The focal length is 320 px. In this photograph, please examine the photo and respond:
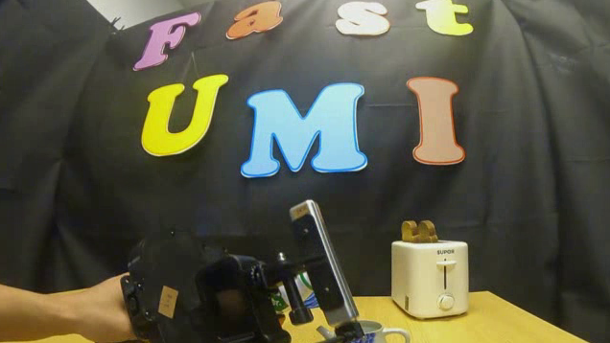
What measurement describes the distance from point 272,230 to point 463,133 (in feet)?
2.055

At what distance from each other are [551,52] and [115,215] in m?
1.517

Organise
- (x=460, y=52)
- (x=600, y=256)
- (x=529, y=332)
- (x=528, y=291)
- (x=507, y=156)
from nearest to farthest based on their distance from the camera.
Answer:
(x=529, y=332) → (x=600, y=256) → (x=528, y=291) → (x=507, y=156) → (x=460, y=52)

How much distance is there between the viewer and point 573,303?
41.4 centimetres

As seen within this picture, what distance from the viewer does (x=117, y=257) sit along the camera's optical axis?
87.7 centimetres

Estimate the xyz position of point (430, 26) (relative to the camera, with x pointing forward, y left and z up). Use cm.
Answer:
(94.1, -41.5, 63.1)

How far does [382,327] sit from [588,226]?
56.6cm

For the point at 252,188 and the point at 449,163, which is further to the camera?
the point at 252,188

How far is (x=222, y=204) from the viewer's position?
87.0 centimetres

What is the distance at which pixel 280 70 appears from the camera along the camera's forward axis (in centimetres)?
98.1

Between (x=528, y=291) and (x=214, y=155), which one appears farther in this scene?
(x=214, y=155)

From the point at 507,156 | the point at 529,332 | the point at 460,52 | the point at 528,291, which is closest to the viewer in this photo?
the point at 529,332

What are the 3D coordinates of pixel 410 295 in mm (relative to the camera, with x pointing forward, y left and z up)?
(500, -193, -262)

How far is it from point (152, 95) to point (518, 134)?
123.3cm

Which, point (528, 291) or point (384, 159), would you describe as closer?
point (528, 291)

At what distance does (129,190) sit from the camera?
919 millimetres

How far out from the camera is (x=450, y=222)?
732 mm

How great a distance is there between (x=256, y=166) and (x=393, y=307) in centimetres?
56.5

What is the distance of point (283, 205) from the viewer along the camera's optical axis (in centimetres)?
83.6

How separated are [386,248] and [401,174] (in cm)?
23.0

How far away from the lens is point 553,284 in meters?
0.488

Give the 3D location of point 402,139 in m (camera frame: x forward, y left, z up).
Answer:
(0.815, -0.265, 0.107)

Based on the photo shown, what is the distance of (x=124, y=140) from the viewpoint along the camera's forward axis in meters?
0.983
